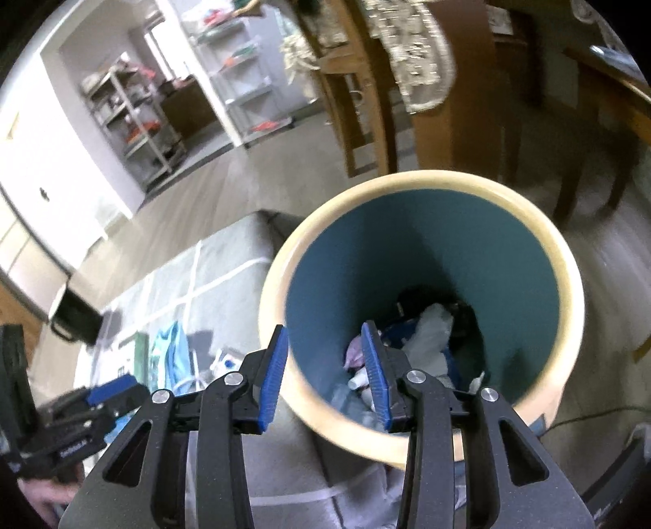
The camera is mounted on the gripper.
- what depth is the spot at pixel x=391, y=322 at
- Looking through the camera, the spot at pixel x=391, y=322 is about 14.6 inches away.
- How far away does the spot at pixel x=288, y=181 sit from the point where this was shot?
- The spot at pixel x=288, y=181 appears at a camera distance of 35.2 inches.
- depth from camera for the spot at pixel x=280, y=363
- From the lens, the spot at pixel x=280, y=363 is about 4.0 inches away.
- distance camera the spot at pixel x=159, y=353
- The distance from the camera to the spot at pixel x=159, y=353 is 8.2 inches.
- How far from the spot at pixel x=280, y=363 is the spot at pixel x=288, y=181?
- A string stretched from the spot at pixel x=288, y=181 to the spot at pixel x=280, y=363 would measure 34.7 inches.
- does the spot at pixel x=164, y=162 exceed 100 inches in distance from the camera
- no
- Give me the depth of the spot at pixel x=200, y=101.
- From where the picture was taken, the spot at pixel x=200, y=101 is about 97.1 inches away.
